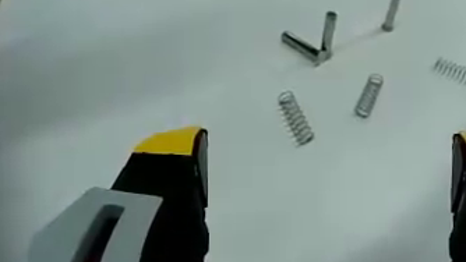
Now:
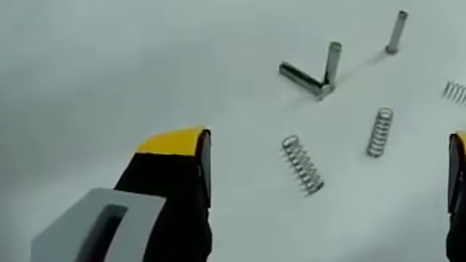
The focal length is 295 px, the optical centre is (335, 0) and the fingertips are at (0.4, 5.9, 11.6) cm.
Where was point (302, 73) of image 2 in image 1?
[301, 41]
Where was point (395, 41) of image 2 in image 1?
[390, 19]
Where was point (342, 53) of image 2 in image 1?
[337, 23]
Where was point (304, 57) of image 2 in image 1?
[304, 28]
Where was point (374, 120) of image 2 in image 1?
[365, 84]
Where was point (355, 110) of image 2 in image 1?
[347, 75]
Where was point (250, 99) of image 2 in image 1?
[250, 66]
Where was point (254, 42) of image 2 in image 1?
[259, 15]
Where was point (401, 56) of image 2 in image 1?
[395, 33]
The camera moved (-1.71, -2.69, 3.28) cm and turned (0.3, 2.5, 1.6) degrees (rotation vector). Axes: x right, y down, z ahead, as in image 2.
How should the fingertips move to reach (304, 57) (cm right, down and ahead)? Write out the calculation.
Match in image 1: (304, 28)
Lens distortion: small
Without the rotation = (304, 28) rotated by (-0.3, -2.5, -1.6) degrees = (292, 31)
Parallax in y = 31 - 57 = -26 px
Pixels from centre = 31 - 0 = 31 px
Depth = (focal length * move down - pixels from centre * move ahead) / parallax = (295 * (-2.69) - 31 * 3.28) / (-26) = (-793.55 - 101.68) / (-26) = -895.23 / (-26) = 34.4 cm
Right of the camera ≈ -3.7 cm
Down from the camera ≈ 6.9 cm
Offset = (right, down, depth) - fingertips = (-3.7, 6.9, 34.4) - (0.4, 5.9, 11.6) = (-4.1, 1.0, 22.8) cm
Between the fingers? no
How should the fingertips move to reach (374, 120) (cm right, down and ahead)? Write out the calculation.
Match in image 1: (365, 84)
Lens distortion: too large to triangulate
Depth by eye ≈ 27.4 cm
Right of the camera ≈ 3.9 cm
Down from the camera ≈ 12.0 cm
Offset = (right, down, depth) - fingertips = (3.9, 12.0, 27.4) - (0.4, 5.9, 11.6) = (3.5, 6.1, 15.8) cm
Between the fingers? no
